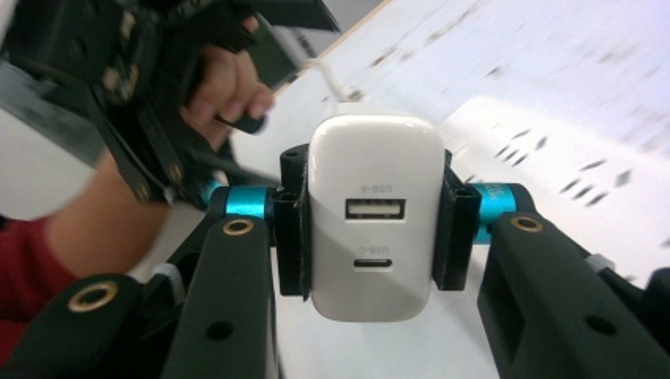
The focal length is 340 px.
farther item, the white USB charger near x=376, y=213 vs the surface at x=160, y=308 ... the white USB charger near x=376, y=213
the surface at x=182, y=131 distance from lens ... 16 centimeters
true distance the surface at x=624, y=41 to the white USB charger near x=376, y=213 ... 25 centimeters
camera-to-surface at x=624, y=41 distance ... 23 centimeters
the surface at x=508, y=221 depth from viewpoint ... 8 centimeters
closest between the surface at x=645, y=220 and the surface at x=209, y=21 ... the surface at x=645, y=220
depth at the surface at x=196, y=152 ... 16 centimeters
dist the surface at x=196, y=152 to the surface at x=160, y=308 ... 10 centimeters
